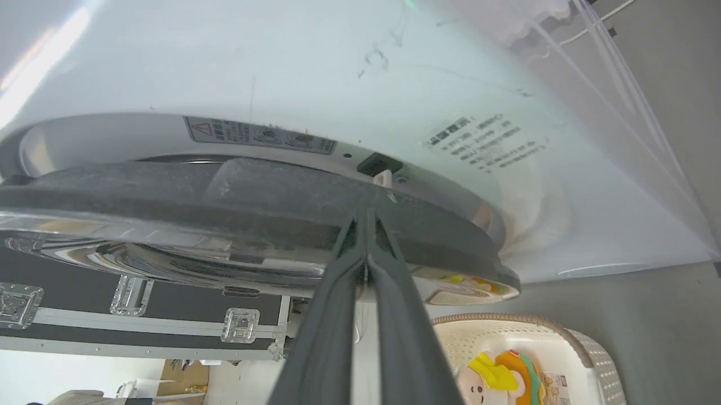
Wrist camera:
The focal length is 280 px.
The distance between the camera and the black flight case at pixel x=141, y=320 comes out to 91cm.
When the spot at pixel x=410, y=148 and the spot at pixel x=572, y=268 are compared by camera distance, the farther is the spot at pixel x=572, y=268.
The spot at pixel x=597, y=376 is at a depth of 30cm.
